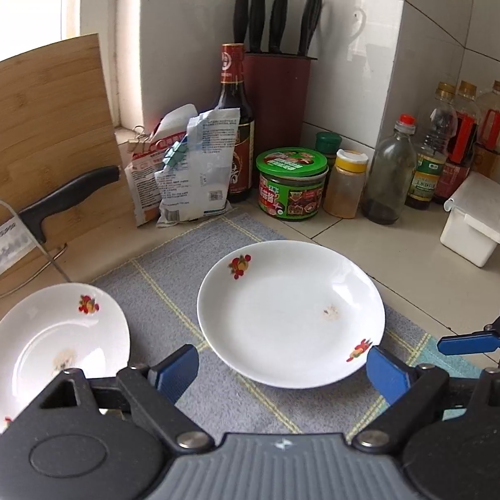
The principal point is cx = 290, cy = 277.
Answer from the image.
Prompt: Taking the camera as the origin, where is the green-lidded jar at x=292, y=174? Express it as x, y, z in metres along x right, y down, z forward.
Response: (0.011, -0.135, 0.392)

